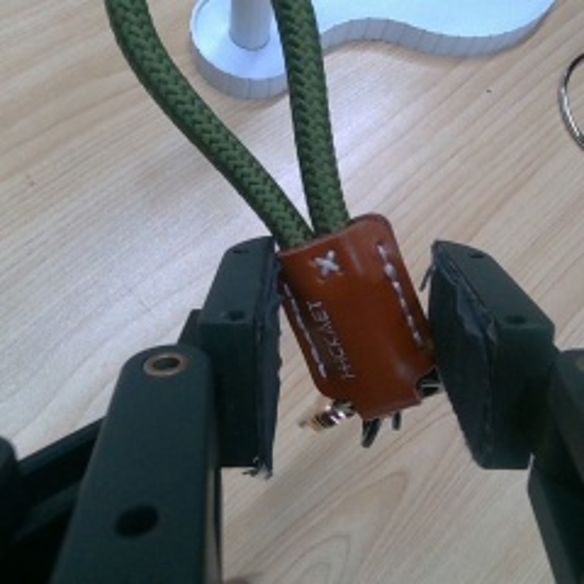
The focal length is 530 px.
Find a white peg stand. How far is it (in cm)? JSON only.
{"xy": [441, 27], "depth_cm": 28.4}
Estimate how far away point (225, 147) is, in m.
0.10
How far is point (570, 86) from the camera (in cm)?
30.9
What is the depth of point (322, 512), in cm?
22.5
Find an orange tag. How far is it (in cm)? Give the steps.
Pixel: (351, 305)
Edges: (325, 236), (393, 413)
Apparent span = √((393 − 325)² + (413 − 236)²) = 190 px
True span ≈ 3.8 cm
Depth = focal length × true span ÷ apparent span = 530 × 3.8 ÷ 190 = 10.6 cm
